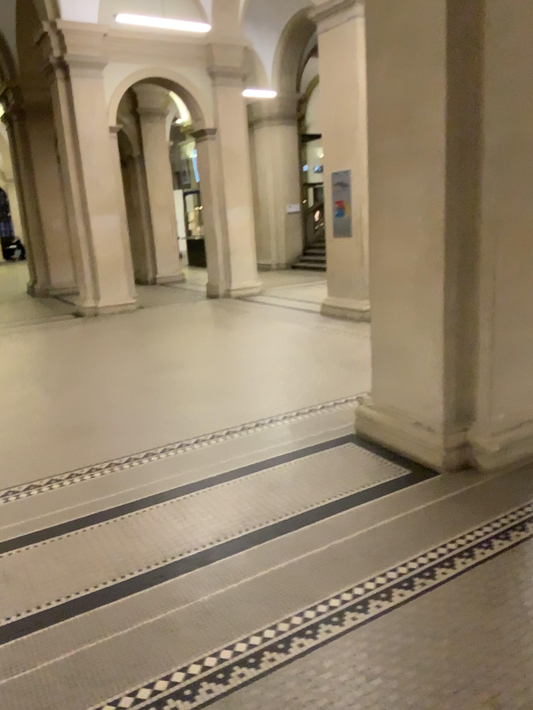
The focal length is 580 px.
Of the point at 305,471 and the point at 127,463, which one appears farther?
the point at 127,463

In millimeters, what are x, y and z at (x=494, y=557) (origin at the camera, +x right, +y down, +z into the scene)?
(1014, 933, 2588)

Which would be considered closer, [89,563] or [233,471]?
[89,563]

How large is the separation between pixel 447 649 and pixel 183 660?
93 centimetres

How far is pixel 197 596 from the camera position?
2439 mm

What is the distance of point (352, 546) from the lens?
2.72 m

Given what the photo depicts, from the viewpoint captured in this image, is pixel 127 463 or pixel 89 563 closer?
pixel 89 563

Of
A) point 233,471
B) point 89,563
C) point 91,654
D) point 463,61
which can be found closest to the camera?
point 91,654

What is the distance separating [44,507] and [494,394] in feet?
8.69

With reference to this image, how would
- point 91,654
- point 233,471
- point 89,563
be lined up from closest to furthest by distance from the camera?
point 91,654 < point 89,563 < point 233,471

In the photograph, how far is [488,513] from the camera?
2.94 metres

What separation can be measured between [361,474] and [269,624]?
4.58ft

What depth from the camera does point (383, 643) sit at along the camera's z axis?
2102 millimetres

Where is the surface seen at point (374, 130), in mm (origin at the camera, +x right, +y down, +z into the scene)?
(672, -1331, 3582)

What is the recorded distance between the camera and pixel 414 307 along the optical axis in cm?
356

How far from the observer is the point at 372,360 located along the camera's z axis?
3.90 m

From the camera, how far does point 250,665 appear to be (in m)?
2.03

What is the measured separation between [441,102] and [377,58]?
570mm

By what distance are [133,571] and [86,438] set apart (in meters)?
1.84

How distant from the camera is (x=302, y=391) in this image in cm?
500

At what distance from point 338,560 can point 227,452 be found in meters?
1.44

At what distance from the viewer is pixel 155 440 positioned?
4.17 meters

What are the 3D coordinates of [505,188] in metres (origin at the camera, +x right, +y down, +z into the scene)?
(1.30, -0.86, 3.15)
